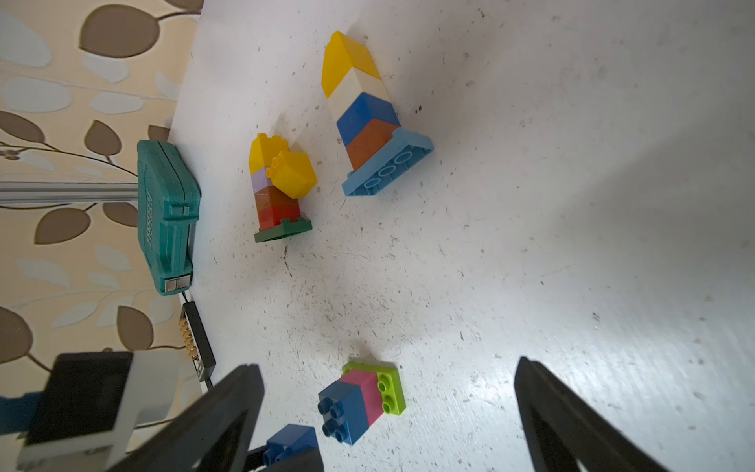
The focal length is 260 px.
wrist cam up-down from the gripper's centerline to the light-blue plate at (x=387, y=167)	up by 4.4 cm
the dark-green plate at (x=283, y=231) side-to-side offset from the jaws	left by 9.8 cm
the dark-green plate at (x=283, y=231) depth estimate	25.3 cm
